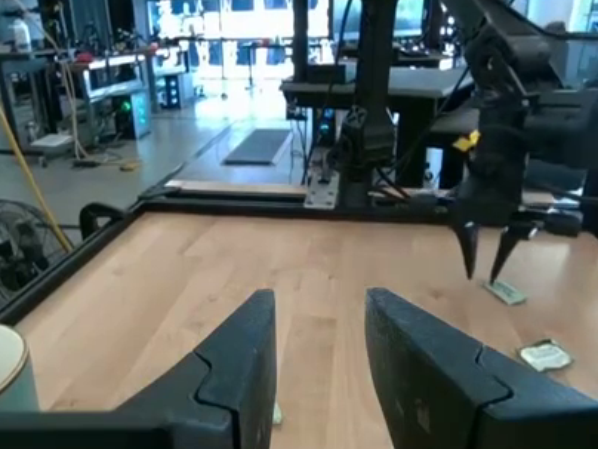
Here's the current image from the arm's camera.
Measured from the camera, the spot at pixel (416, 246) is 0.700 meters away.
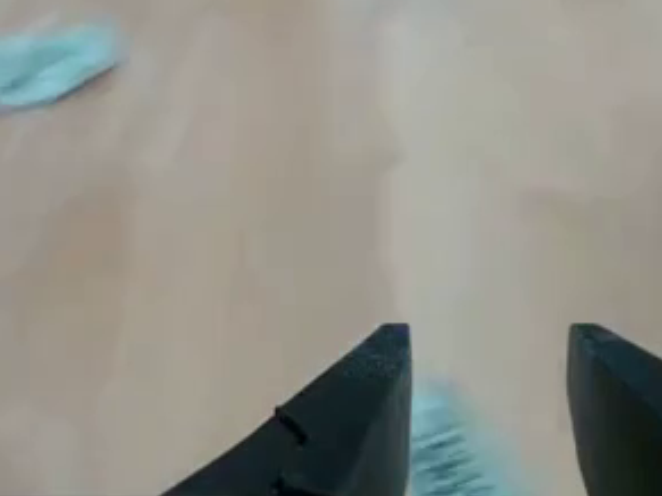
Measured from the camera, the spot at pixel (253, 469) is 0.064 meters away.
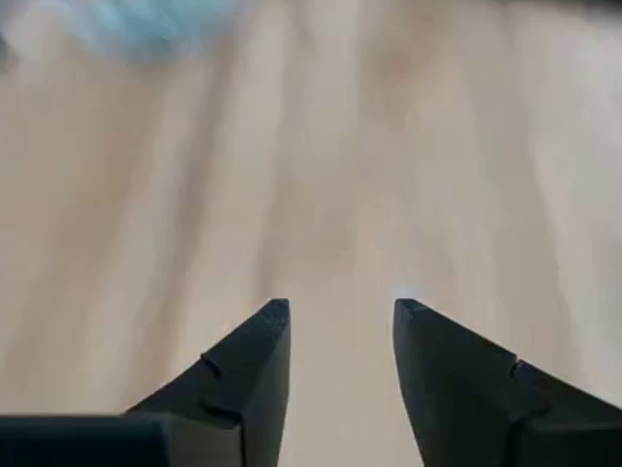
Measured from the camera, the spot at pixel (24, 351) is 0.240 meters away.
